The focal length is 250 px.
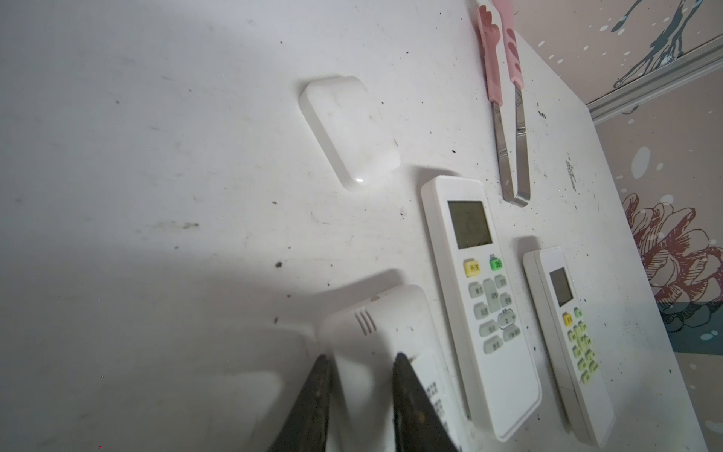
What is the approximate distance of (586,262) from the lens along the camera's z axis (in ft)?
1.009

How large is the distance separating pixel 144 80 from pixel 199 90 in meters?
0.016

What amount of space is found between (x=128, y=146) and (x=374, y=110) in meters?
0.103

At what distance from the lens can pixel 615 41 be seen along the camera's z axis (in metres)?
0.477

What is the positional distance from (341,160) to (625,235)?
0.614 meters

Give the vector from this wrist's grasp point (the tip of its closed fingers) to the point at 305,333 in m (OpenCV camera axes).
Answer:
(-0.020, -0.010, 0.004)

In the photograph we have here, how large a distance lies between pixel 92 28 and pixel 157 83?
22 mm

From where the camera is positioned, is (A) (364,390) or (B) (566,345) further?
(B) (566,345)

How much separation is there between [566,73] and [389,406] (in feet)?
2.339

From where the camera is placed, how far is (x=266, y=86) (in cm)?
11.5

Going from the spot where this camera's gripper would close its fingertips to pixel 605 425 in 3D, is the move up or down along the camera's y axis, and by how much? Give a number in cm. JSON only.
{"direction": "down", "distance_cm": 8.9}

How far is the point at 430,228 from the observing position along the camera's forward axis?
147 mm

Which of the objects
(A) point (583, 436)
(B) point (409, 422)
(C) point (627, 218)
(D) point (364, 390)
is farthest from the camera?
(C) point (627, 218)

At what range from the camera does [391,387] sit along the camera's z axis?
3.70 inches

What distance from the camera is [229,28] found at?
11.2cm

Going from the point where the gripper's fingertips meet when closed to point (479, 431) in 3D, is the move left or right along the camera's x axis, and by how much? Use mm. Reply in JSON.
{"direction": "right", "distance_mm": 66}

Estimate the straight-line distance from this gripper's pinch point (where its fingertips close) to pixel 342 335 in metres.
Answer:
0.012

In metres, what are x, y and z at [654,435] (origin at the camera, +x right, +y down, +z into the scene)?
(0.336, 0.229, 0.289)

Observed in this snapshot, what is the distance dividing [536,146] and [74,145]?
390 mm

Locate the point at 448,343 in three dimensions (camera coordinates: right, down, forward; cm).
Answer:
(4.9, 6.4, 14.1)

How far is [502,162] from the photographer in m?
0.232

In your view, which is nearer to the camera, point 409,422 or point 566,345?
point 409,422

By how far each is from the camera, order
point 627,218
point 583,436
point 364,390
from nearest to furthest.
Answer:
1. point 364,390
2. point 583,436
3. point 627,218

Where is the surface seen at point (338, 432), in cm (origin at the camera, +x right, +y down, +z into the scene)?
(-0.8, 7.2, 9.2)

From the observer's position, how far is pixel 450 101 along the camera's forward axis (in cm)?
21.4

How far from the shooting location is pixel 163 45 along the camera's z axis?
0.094 metres

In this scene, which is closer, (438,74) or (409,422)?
(409,422)
